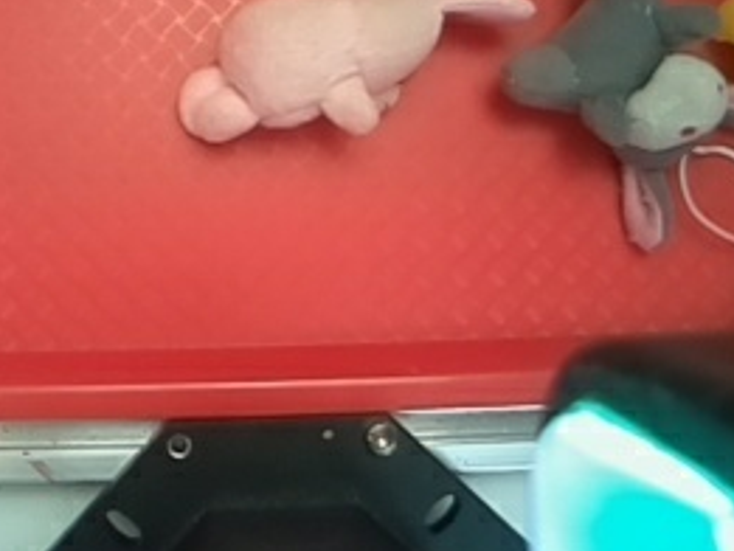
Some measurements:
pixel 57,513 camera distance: 284 mm
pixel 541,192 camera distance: 303 mm
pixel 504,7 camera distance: 267 mm
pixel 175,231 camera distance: 283 mm
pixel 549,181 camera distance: 303 mm
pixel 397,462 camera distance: 283 mm
